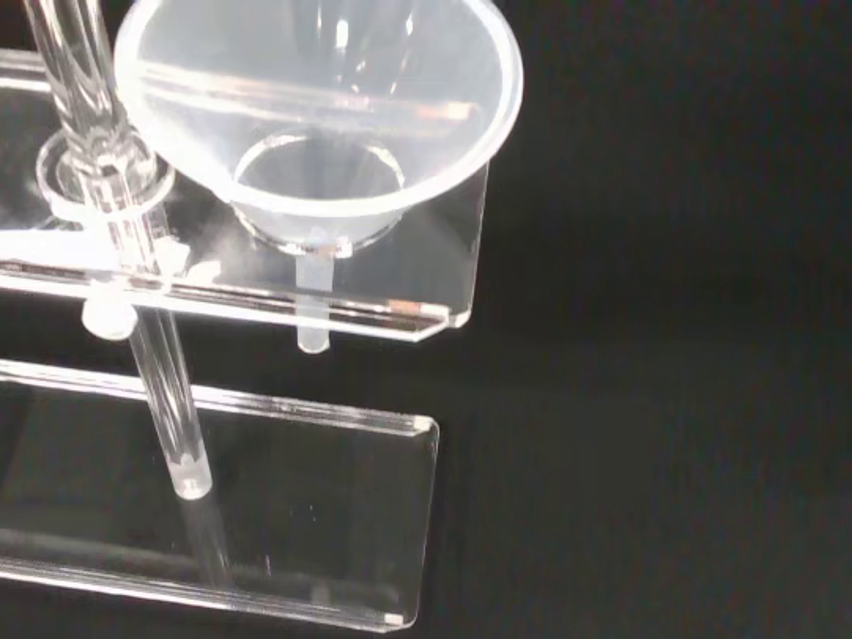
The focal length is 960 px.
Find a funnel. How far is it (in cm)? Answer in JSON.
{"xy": [325, 117], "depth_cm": 25.4}
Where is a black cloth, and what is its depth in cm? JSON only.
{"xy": [640, 397], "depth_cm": 43.9}
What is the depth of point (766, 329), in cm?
46.4
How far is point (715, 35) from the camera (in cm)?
59.3
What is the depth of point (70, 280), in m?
0.24
